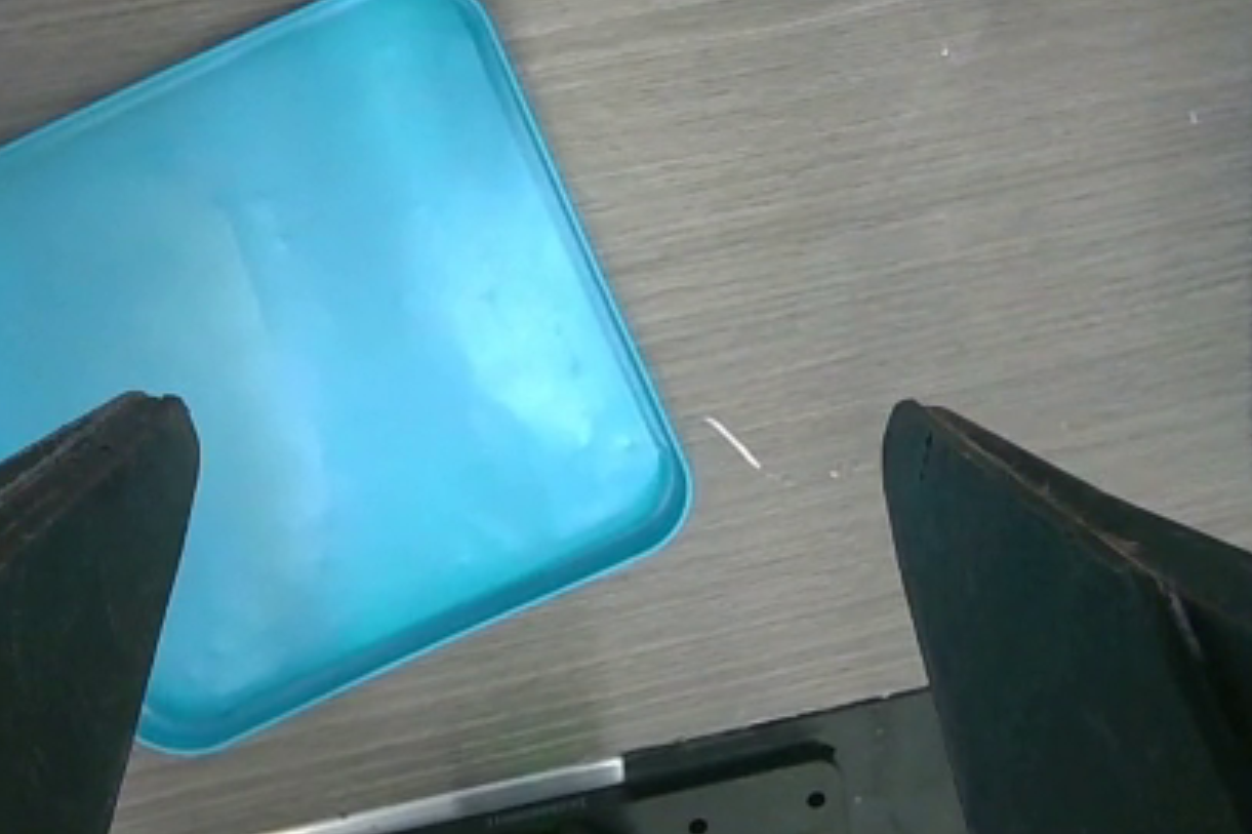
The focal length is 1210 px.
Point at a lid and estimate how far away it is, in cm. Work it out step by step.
Position in the image: (269, 343)
Edges: (137, 85), (399, 662)
Size in the image = sqrt((399 - 137)**2 + (662 - 85)**2) = 634 px
Physical size ~ 18.6 cm
Distance = focal length * physical size / size in the image = 1210 * 18.6 / 634 = 35.5 cm
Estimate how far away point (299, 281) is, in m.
0.339
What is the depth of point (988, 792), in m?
0.114
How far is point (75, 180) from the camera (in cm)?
32.5
